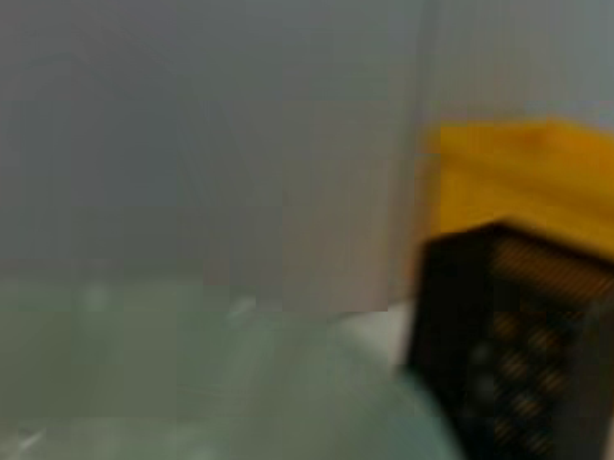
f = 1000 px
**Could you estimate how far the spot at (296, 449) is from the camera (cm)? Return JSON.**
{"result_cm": 41.3}

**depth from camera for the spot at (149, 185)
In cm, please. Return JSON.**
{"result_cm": 45.7}

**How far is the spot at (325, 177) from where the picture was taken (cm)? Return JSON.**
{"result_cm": 53.3}

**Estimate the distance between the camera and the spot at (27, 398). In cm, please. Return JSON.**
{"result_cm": 41.4}

